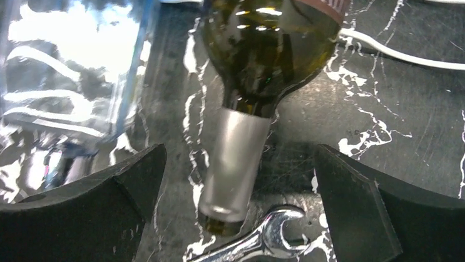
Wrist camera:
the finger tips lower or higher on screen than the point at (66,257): higher
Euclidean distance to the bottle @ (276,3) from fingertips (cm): 7.6
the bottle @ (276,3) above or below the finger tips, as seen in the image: above
